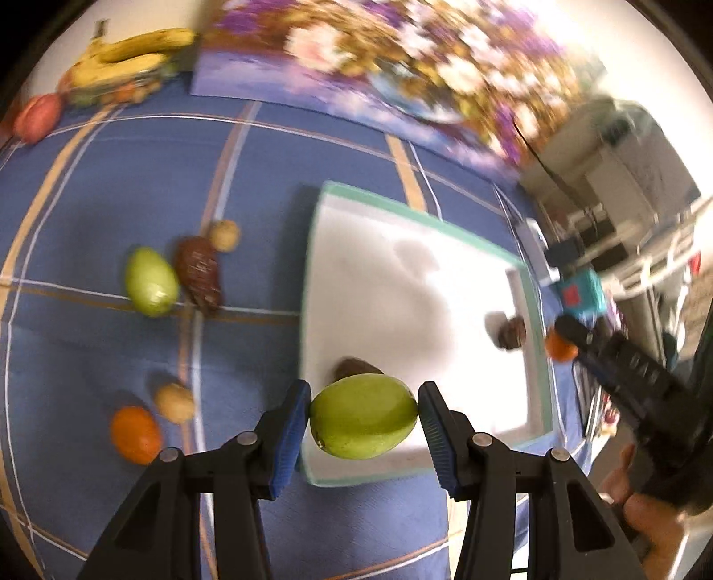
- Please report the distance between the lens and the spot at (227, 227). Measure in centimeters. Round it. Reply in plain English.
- It's 18 cm away.
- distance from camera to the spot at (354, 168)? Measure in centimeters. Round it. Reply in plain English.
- Roughly 28 cm from the viewpoint.
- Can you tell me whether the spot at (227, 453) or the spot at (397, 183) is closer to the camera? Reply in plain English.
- It's the spot at (227, 453).
